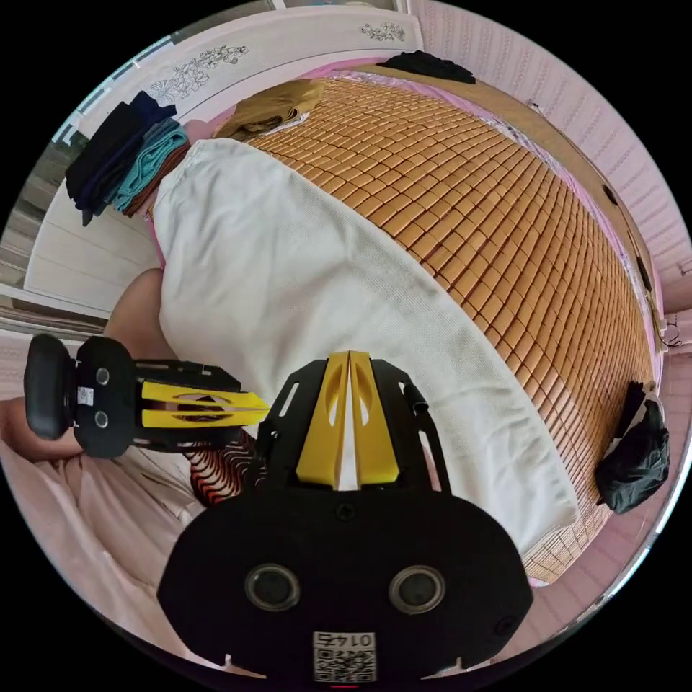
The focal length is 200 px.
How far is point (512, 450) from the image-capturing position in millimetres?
210

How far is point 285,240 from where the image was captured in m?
0.23

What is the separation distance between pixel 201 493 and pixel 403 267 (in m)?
0.48

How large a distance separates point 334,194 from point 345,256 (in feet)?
0.44

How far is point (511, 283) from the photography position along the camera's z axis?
233mm

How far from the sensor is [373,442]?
6.9cm

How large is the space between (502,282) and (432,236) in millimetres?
123

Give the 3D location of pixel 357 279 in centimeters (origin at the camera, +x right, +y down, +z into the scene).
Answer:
(1.1, -8.6, 22.3)

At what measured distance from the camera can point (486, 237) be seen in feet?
0.80

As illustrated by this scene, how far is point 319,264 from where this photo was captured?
0.750ft

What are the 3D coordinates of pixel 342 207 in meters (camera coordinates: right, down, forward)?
(-0.007, -0.189, 0.222)

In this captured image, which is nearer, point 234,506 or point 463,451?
point 234,506

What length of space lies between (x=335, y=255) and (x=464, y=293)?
0.575ft

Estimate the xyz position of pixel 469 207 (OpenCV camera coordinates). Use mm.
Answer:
(198, -237, 242)

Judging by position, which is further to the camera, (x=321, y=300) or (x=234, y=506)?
(x=321, y=300)

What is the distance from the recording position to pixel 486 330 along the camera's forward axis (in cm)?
23.4

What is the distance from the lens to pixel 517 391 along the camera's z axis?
21.1 centimetres

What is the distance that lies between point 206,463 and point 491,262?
21.80 inches

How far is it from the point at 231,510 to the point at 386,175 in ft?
1.36

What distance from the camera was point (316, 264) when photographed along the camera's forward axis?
0.751ft

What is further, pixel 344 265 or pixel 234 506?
pixel 344 265
